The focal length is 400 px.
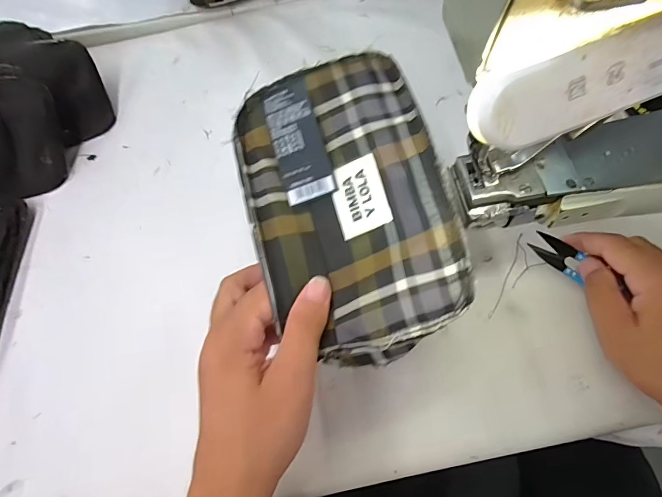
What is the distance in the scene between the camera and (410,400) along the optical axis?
31.4cm

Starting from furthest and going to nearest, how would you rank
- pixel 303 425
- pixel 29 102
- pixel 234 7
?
1. pixel 234 7
2. pixel 29 102
3. pixel 303 425

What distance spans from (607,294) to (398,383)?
0.553 ft

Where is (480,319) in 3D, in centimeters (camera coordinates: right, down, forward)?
(12.7, 6.0, 32.7)

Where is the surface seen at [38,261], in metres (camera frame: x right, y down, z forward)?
(-0.283, 0.013, 0.408)

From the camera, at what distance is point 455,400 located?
0.31 meters

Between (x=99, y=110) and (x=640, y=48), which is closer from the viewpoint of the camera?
(x=640, y=48)

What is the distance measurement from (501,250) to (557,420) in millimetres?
145

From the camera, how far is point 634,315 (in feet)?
0.81

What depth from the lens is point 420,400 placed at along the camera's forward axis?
0.31 meters

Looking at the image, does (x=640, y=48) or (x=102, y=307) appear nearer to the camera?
(x=640, y=48)

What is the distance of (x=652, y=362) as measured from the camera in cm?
23.7

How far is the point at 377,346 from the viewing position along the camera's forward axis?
22.3 centimetres

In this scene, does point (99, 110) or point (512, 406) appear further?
point (99, 110)

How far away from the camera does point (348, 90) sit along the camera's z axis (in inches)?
10.66

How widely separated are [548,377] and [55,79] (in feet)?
1.95

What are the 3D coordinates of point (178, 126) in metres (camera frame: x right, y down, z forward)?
(-0.177, -0.143, 0.478)

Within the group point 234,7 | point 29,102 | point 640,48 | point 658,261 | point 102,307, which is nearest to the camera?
point 640,48

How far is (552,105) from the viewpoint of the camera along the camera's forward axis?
0.12 meters

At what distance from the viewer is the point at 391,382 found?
31.7cm

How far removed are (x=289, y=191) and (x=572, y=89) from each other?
192 millimetres

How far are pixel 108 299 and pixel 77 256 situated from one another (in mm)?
52

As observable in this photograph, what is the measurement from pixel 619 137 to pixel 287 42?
0.43m
